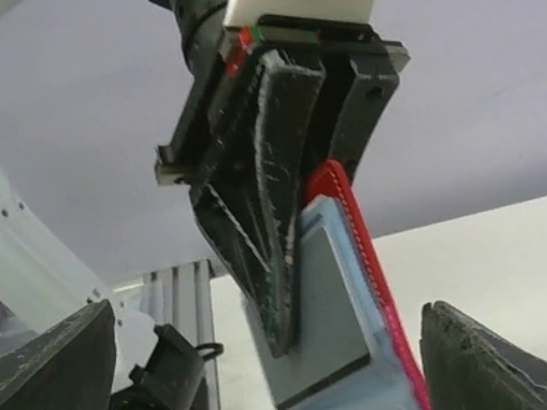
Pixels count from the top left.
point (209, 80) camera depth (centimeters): 24
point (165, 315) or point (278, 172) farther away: point (165, 315)
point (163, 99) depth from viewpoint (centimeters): 74
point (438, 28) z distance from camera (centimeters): 73
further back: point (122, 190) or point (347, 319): point (122, 190)
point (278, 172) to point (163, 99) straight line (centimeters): 52
